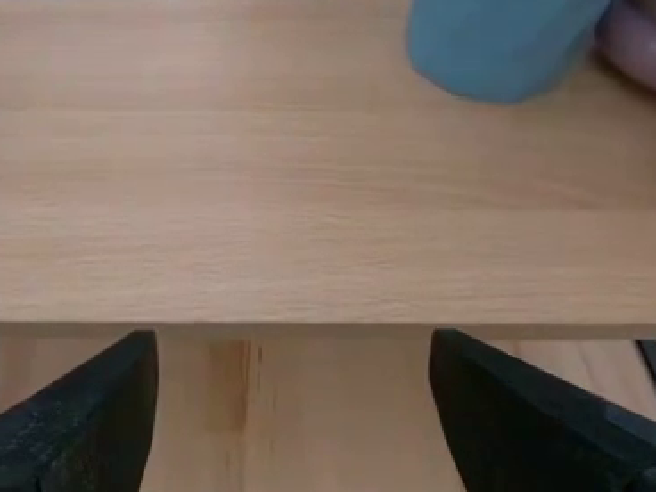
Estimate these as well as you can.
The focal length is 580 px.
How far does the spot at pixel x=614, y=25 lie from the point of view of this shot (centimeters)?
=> Around 26.6 cm.
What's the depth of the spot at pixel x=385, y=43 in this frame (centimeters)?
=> It's roughly 28.9 cm from the lens.
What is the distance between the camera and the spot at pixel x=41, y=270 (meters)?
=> The camera is 0.190 m from the spot at pixel x=41, y=270.
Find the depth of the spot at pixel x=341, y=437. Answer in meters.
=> The camera is 0.317 m from the spot at pixel x=341, y=437.
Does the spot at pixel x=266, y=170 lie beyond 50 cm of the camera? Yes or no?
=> No
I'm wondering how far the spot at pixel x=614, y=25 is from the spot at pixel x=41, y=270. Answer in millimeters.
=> It's about 255 mm.
